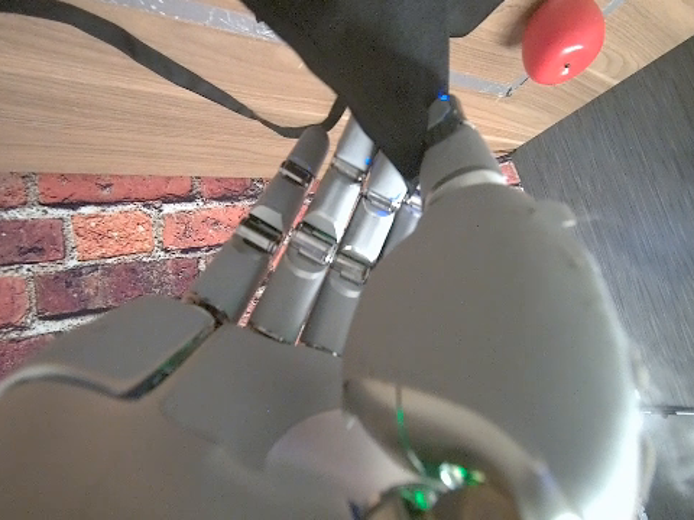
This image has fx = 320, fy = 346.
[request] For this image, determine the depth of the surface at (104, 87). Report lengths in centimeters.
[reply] I'd estimate 32.1 cm.
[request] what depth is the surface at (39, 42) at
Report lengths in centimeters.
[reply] Maybe 26.8 cm.
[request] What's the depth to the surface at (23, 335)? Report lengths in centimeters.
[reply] Its depth is about 37.4 cm.
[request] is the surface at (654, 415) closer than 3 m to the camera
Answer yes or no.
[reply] yes
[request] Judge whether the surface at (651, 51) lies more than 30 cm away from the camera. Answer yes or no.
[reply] yes
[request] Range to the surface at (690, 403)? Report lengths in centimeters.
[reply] Close to 134.9 cm.
